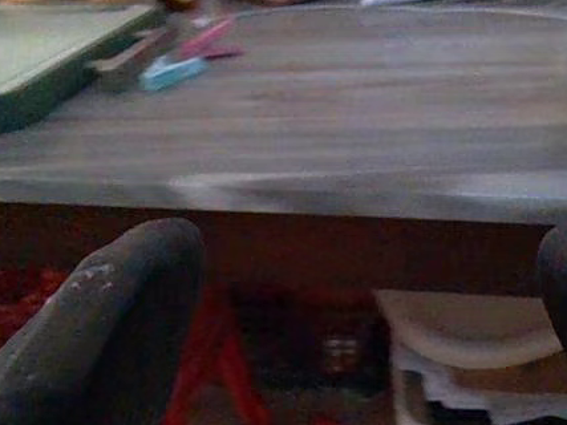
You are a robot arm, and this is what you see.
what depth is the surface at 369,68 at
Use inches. 15.9
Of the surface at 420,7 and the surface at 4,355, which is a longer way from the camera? surface at 420,7
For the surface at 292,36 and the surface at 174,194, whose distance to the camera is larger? surface at 292,36
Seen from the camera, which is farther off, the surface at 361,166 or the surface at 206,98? surface at 206,98
